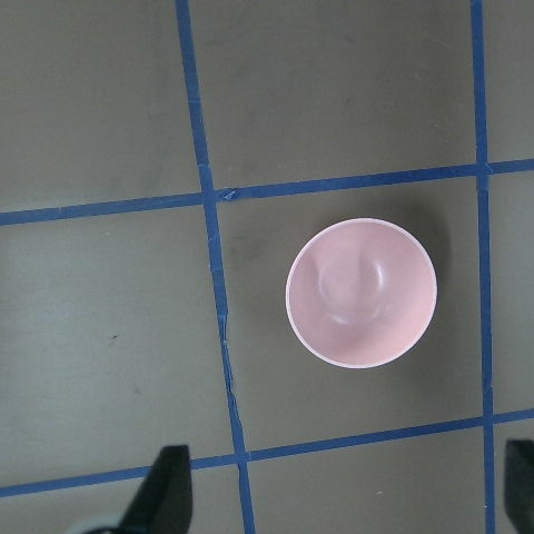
Quick sanity check: is the bowl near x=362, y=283 closer than 60 centimetres to the end effector tips?
yep
